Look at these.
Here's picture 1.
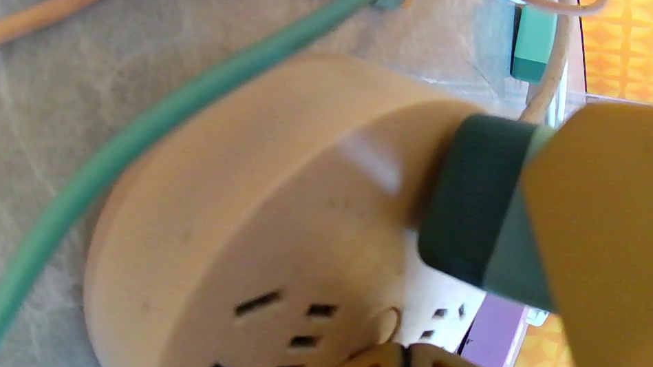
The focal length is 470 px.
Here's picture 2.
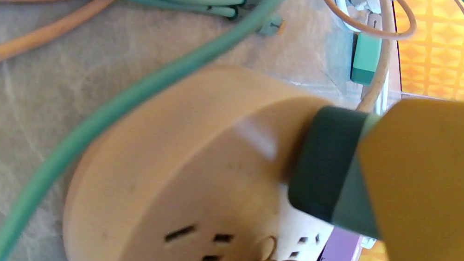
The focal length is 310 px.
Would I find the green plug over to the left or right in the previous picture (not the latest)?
right

